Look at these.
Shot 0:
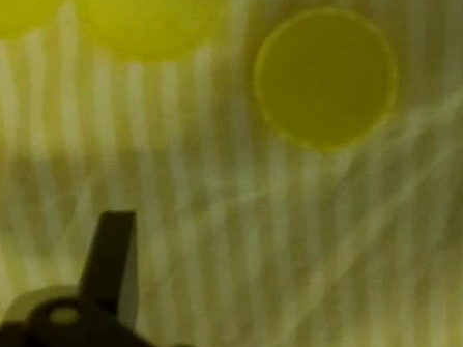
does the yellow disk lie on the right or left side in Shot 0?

Right

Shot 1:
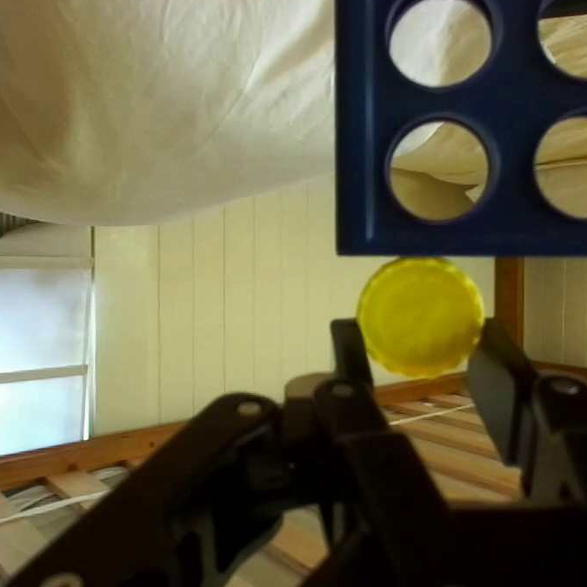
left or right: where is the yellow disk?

Right

